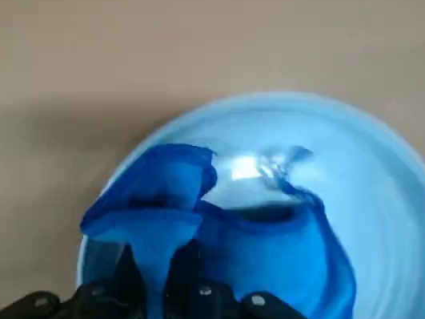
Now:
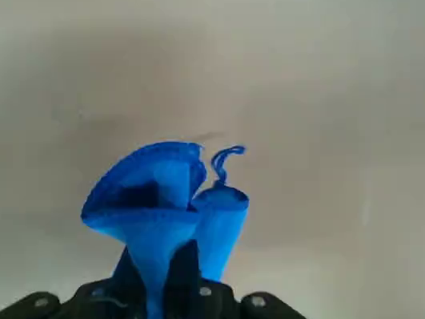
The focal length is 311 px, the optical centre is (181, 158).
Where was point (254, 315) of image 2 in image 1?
on the gripper
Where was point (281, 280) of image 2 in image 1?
out of view
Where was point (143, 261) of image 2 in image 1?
moved
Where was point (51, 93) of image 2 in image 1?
out of view
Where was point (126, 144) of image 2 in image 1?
out of view
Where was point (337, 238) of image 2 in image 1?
out of view
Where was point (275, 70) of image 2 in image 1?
out of view
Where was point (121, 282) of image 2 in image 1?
on the gripper
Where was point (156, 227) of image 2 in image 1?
moved
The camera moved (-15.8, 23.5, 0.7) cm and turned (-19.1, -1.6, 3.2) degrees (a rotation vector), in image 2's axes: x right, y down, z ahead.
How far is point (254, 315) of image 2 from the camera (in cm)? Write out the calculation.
In image 1: it moves with the camera, so can't triangulate
Depth ≈ 9.2 cm
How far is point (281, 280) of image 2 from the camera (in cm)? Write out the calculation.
In image 1: out of view, so can't triangulate
Depth ≈ 36.9 cm
